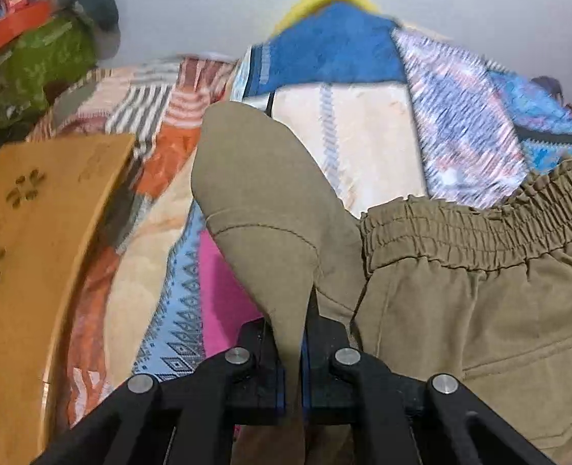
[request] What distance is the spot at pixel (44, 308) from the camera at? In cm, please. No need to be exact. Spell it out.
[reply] twenty-four centimetres
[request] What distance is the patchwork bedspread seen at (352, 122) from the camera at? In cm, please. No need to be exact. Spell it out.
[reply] thirty-two centimetres
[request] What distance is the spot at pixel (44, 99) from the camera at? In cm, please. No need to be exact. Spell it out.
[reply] seventy-six centimetres
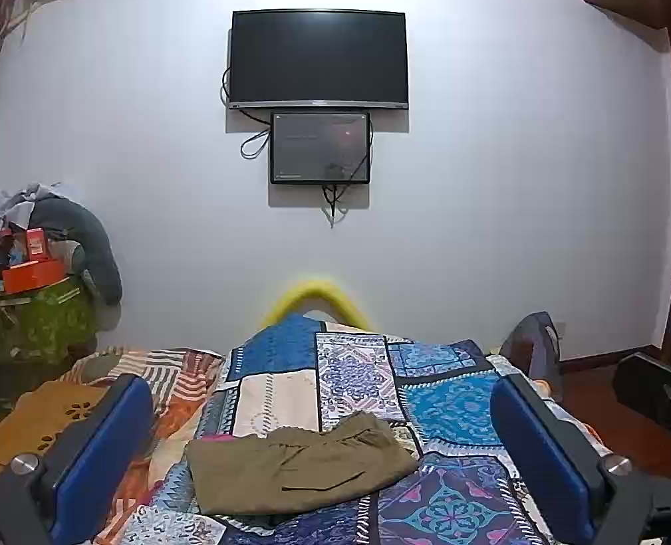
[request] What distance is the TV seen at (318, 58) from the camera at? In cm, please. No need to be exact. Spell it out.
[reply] one hundred forty-seven centimetres
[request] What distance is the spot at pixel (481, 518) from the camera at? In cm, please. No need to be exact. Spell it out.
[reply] forty-one centimetres
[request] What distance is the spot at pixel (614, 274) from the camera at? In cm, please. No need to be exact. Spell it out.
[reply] one hundred eighty-six centimetres
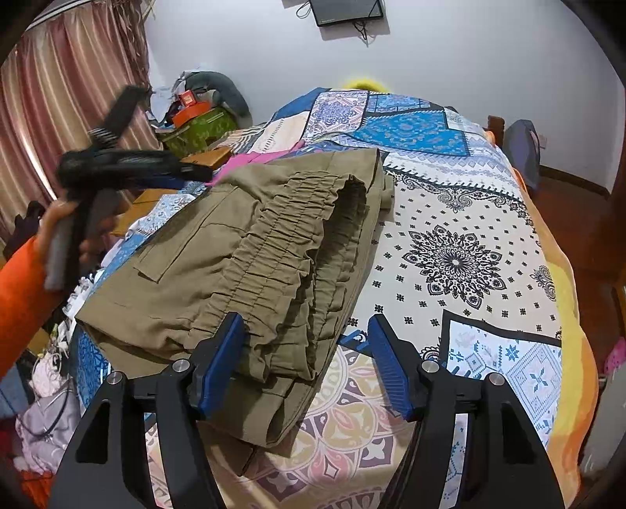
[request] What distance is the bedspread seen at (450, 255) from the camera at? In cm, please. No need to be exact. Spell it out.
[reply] twenty centimetres
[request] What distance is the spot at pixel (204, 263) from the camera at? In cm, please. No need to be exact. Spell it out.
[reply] seventeen centimetres
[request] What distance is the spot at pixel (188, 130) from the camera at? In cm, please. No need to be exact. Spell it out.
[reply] one hundred thirty-three centimetres
